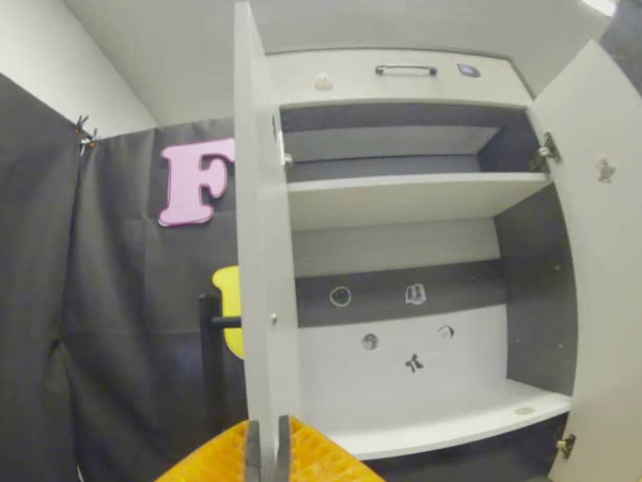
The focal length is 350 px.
> How far away from the viewer does the spot at pixel (341, 6) sit? Reply in plain English.
Close to 1.522 meters.
> How far away from the viewer does the spot at pixel (499, 320) sit? Reply in plain English.
Close to 0.701 meters.
> How far away from the viewer does the spot at pixel (513, 270) sit? Reply in plain English.
Close to 0.674 meters.
> How far away from the viewer does the spot at pixel (429, 164) sit? Reply in plain English.
Close to 0.752 meters.
> How far away from the viewer does the spot at pixel (145, 469) sit? Reply in plain English.
Close to 0.664 meters.
> How far away from the viewer does the spot at pixel (48, 372) sit? Reply in plain English.
Close to 0.665 meters.
